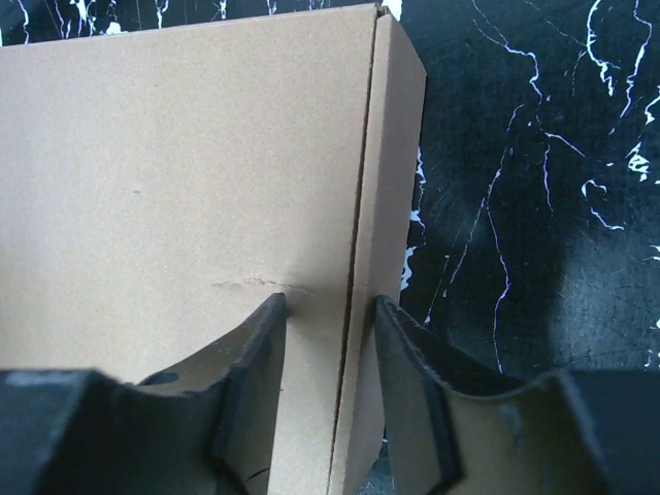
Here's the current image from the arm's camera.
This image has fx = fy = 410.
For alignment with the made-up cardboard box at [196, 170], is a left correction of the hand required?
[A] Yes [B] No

A

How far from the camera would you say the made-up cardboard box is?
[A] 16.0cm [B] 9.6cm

A

